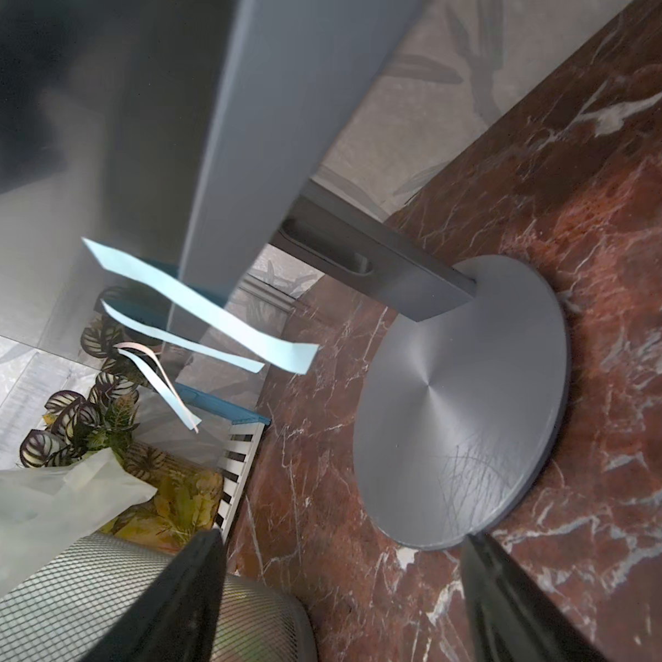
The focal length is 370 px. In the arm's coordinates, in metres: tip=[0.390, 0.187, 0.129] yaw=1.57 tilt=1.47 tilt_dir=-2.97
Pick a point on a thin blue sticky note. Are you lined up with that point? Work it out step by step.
Thin blue sticky note: at (114, 260)
Going straight down, the gripper lands at: (626, 638)
Gap right in the picture ≈ -0.003 m
Gap up in the picture ≈ 0.062 m
Picture right, in the arm's axes = (cos(yaw), sin(yaw)) = (cos(1.57), sin(1.57)) = (0.001, 1.000)
Picture up, in the arm's axes = (-sin(yaw), cos(yaw)) = (-1.000, 0.001)
Move = gap right · picture right + gap up · picture up = -0.003 · (0.001, 1.000) + 0.062 · (-1.000, 0.001) = (-0.062, -0.003) m
Goal = tip + move = (0.390, 0.187) + (-0.062, -0.003) = (0.328, 0.184) m
Distance to move = √((-0.062)² + (-0.003)²) = 0.062 m
Lined up (within 0.02 m)? 0.062 ≥ 0.02, so no
